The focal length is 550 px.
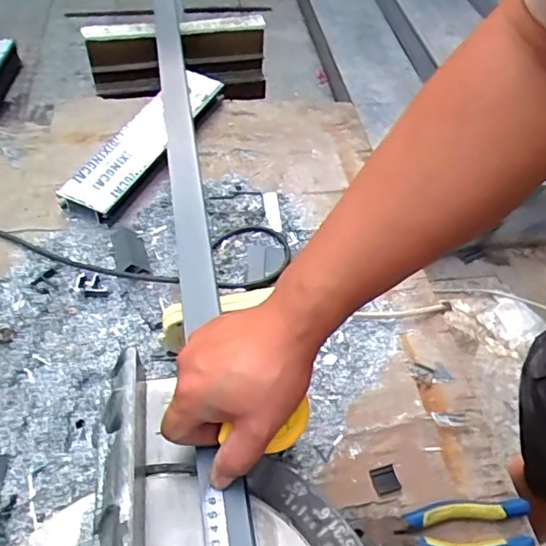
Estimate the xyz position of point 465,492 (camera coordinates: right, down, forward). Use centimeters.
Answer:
(19.1, 21.8, 54.3)

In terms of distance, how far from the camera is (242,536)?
0.418 meters

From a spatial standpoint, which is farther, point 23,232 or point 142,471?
point 23,232

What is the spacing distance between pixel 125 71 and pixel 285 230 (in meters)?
0.488

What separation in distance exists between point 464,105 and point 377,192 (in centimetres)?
7.3

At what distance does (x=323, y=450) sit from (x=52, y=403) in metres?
0.286

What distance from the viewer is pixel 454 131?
334 mm

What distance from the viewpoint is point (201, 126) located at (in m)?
0.891

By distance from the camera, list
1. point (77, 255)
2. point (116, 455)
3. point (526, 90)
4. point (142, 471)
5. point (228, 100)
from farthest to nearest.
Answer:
point (228, 100) → point (77, 255) → point (142, 471) → point (116, 455) → point (526, 90)

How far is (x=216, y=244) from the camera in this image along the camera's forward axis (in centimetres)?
72.2

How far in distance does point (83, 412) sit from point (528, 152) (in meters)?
0.477

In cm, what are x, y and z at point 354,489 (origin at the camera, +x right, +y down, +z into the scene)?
(8.0, 21.4, 54.0)

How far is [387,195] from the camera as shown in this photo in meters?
0.354

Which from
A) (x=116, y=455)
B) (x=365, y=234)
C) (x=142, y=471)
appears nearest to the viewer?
(x=365, y=234)

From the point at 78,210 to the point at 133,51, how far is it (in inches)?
15.38

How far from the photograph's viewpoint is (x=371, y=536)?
502mm

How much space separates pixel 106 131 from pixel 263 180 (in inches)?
10.86

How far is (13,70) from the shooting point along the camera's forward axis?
256.4 centimetres

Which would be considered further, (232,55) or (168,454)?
(232,55)

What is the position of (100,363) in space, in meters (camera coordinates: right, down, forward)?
(-0.192, 0.101, 0.610)

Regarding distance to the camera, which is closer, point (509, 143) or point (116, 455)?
point (509, 143)

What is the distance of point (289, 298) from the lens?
395 mm

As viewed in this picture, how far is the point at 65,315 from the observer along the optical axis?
25.39 inches
